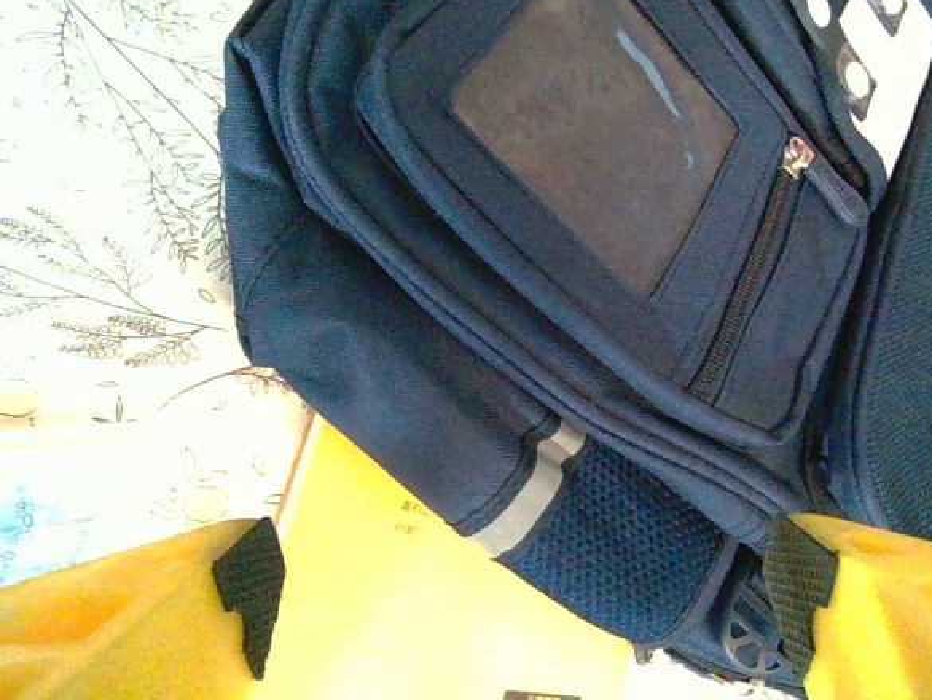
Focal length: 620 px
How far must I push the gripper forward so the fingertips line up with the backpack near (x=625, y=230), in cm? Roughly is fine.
10 centimetres
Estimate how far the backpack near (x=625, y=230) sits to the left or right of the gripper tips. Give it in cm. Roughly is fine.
Right: 3 centimetres
